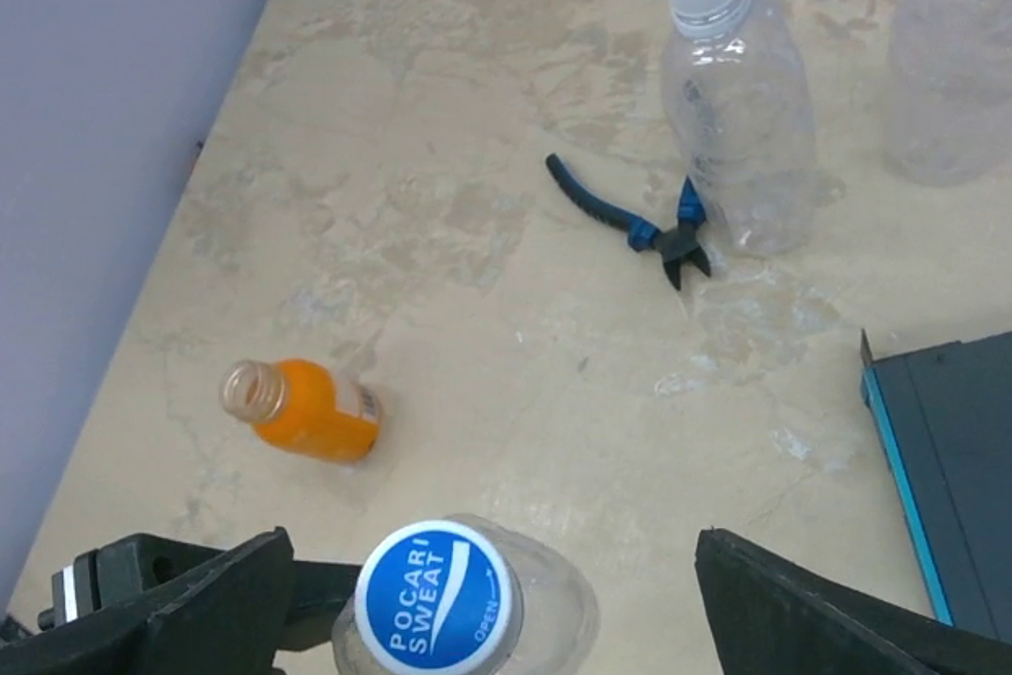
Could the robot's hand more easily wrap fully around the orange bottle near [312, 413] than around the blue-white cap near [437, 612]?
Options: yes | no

no

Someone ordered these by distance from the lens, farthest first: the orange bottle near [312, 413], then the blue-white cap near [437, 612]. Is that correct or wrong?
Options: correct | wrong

correct

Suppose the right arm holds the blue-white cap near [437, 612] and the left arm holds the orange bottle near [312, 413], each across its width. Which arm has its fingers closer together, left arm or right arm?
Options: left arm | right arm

right arm

